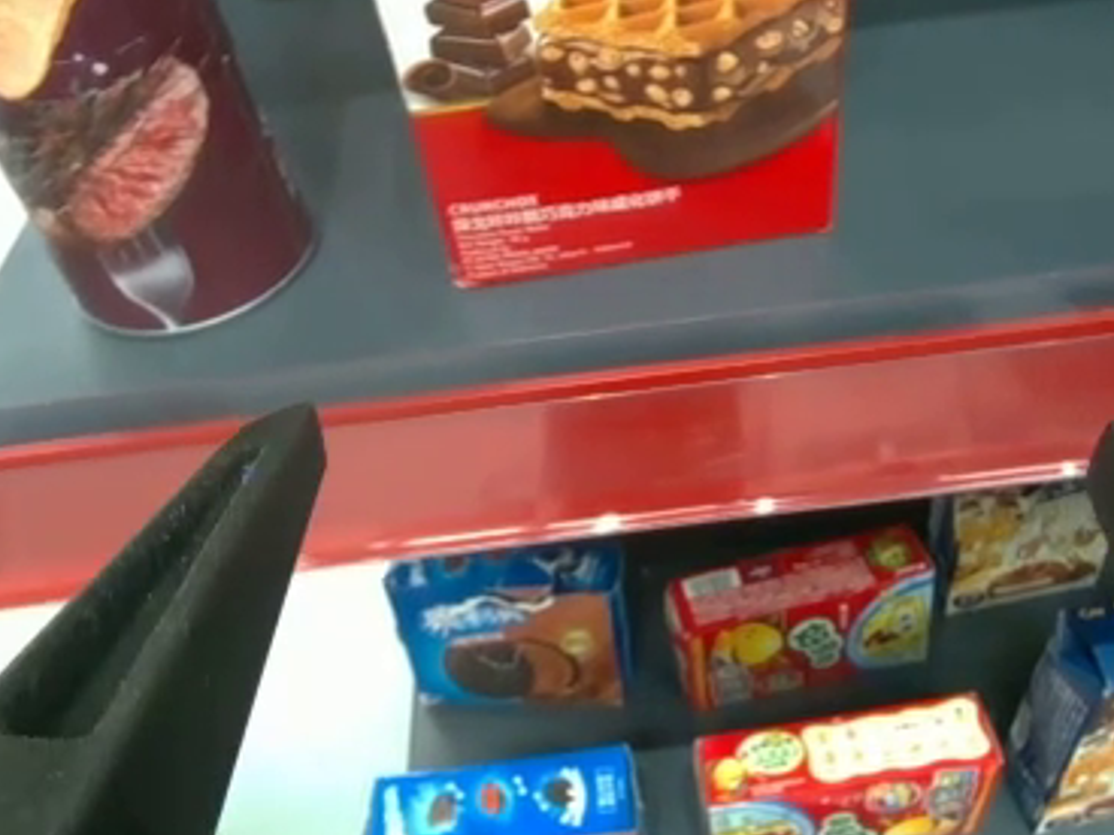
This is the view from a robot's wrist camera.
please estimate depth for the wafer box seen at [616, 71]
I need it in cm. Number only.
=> 21.2
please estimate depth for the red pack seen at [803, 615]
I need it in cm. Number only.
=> 56.3
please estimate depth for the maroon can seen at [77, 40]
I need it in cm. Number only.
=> 20.0
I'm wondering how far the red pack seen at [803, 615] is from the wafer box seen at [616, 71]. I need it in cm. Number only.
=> 39.7
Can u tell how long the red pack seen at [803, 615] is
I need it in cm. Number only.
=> 15.2
